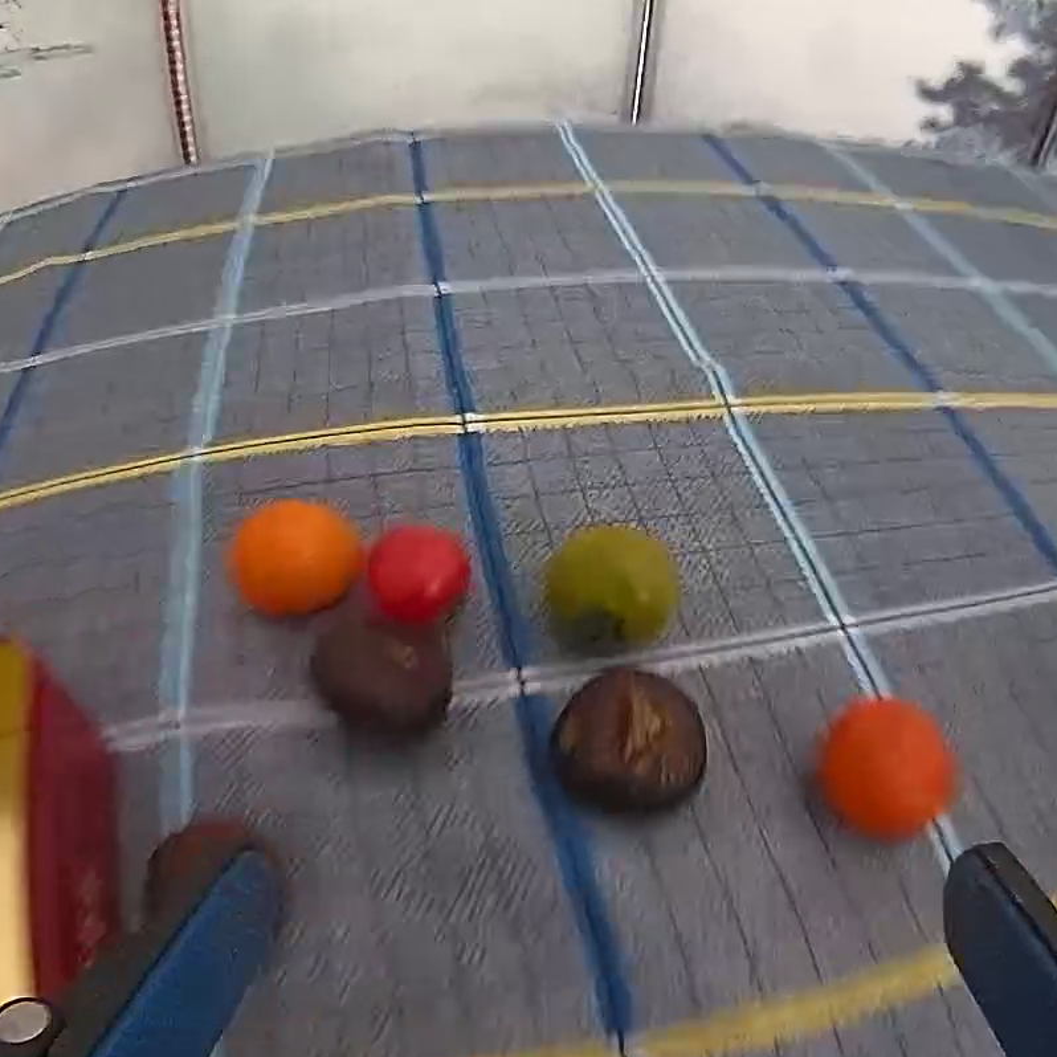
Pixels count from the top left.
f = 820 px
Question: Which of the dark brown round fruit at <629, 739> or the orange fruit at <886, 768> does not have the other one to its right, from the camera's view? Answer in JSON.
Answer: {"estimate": "the orange fruit"}

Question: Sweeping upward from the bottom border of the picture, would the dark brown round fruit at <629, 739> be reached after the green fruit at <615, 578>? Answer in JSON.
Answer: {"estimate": "no"}

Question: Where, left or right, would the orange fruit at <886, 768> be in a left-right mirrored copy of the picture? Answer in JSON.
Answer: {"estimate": "left"}

